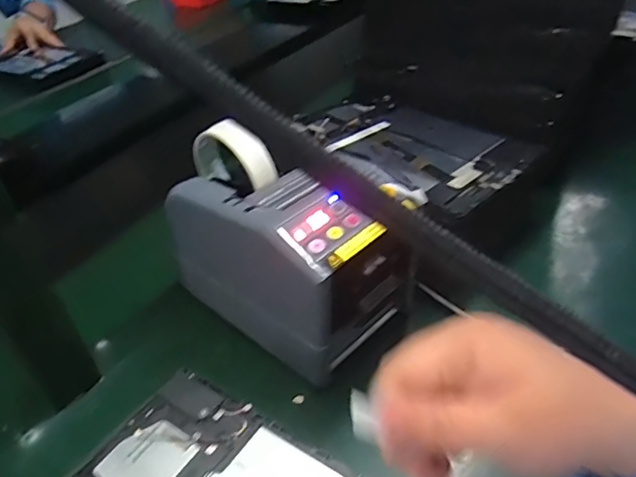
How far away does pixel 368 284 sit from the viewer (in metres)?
0.36

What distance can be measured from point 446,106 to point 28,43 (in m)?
1.01

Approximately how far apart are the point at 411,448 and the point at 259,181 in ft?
0.79

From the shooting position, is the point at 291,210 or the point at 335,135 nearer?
the point at 291,210

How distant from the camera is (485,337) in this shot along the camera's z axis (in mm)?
219

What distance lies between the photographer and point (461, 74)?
570 millimetres

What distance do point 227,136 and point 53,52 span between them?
3.272 ft

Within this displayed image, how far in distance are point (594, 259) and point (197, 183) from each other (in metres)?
0.36

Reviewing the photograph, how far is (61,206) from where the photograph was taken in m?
1.42

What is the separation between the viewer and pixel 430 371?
220 mm

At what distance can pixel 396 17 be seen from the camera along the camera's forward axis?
1.872 ft

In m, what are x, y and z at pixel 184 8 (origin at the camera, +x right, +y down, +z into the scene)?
(-0.374, -0.644, 1.472)

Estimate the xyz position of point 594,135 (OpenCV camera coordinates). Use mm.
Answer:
(319, -118, 618)

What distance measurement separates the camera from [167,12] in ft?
4.96

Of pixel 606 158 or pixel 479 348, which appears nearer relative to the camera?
pixel 479 348

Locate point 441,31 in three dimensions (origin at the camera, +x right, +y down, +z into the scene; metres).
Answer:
(0.127, -0.212, 0.547)

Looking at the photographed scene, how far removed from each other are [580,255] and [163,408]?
39.4 centimetres

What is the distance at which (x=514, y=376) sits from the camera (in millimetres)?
209

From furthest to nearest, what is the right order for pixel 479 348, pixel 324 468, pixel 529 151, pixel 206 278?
pixel 529 151, pixel 206 278, pixel 324 468, pixel 479 348

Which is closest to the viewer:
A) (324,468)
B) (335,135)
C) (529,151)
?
(324,468)

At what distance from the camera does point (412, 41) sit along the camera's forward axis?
0.58 metres

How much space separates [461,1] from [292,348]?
0.36m

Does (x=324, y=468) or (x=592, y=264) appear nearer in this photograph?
(x=324, y=468)
